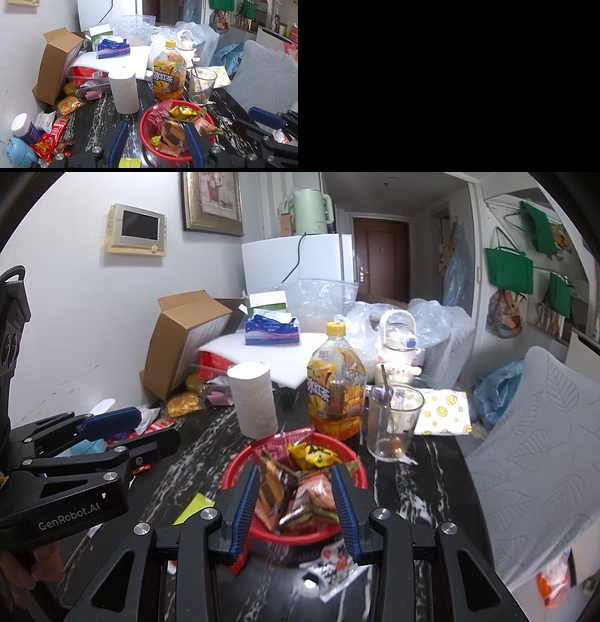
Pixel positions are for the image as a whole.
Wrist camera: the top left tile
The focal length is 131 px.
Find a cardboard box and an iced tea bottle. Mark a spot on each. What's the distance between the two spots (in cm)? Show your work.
Cardboard box: pixel (56, 62), depth ≈ 32.0 cm
Iced tea bottle: pixel (169, 74), depth ≈ 36.9 cm
Gap across the image ≈ 36.0 cm
Depth gap = 36.9 - 32.0 = 4.9 cm
Total distance = sqrt(gap across the image^2 + depth gap^2) = sqrt(36.0^2 + 4.9^2) = 36.3 cm
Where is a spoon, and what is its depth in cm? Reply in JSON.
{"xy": [202, 95], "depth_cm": 39.1}
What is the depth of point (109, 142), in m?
0.085
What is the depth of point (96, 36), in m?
0.581
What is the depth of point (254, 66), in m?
0.531
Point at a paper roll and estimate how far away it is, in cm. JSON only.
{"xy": [124, 91], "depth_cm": 34.7}
